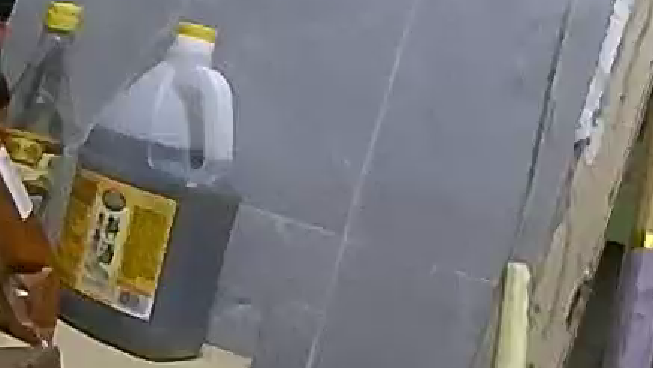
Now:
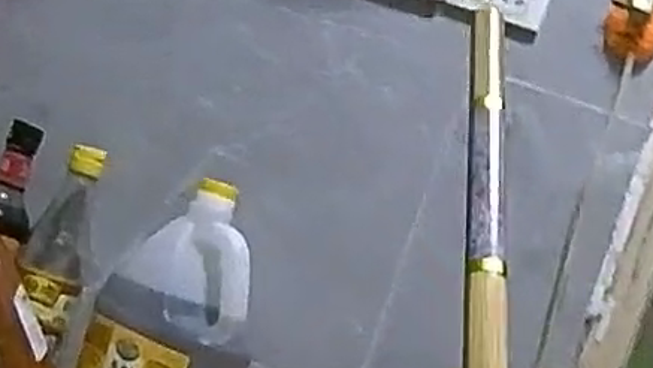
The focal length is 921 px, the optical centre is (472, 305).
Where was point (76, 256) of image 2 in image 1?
[57, 114]
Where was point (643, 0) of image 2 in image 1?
out of view
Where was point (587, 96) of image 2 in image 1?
out of view
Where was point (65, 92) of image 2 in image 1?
out of view
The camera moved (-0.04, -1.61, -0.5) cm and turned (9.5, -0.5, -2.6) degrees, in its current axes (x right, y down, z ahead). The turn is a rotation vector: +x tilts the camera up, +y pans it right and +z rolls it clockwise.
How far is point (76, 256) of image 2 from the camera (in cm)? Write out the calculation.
Same point in image 1: (57, 114)
Lens distortion: too large to triangulate
Depth ~ 76.6 cm
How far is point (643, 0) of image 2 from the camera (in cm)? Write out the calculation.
Same point in image 1: out of view, so can't triangulate
Depth ~ 73.8 cm
